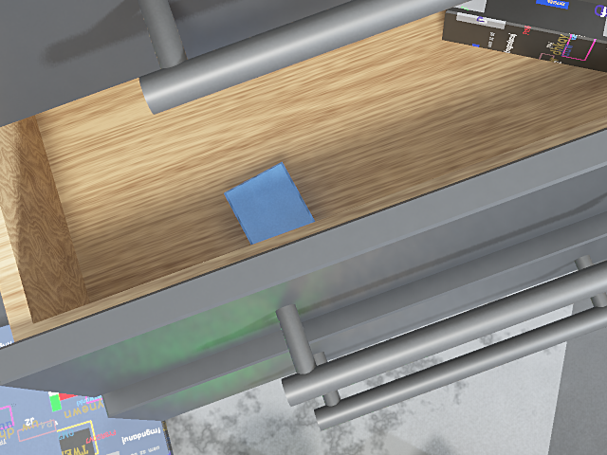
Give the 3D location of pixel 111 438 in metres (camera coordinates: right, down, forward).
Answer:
(-0.149, 0.163, 0.719)

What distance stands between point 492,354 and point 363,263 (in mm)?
149

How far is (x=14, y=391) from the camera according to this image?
734mm

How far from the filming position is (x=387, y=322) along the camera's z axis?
1.408 ft

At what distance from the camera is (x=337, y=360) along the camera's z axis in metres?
0.340

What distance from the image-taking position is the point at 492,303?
0.339 m

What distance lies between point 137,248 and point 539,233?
175mm

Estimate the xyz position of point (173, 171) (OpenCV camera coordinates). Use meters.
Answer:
(-0.059, -0.025, 0.417)

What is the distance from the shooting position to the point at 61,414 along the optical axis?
726 mm

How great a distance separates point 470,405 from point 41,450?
0.335 metres

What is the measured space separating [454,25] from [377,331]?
0.150 metres

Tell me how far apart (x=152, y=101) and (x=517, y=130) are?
206 millimetres

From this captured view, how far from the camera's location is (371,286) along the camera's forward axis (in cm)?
37.1

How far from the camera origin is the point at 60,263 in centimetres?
38.3

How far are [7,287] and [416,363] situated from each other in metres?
0.444

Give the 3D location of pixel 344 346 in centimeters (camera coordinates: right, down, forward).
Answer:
(2.1, 6.0, 46.3)

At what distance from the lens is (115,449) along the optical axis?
2.350 ft

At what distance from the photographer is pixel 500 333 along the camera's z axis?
0.718m
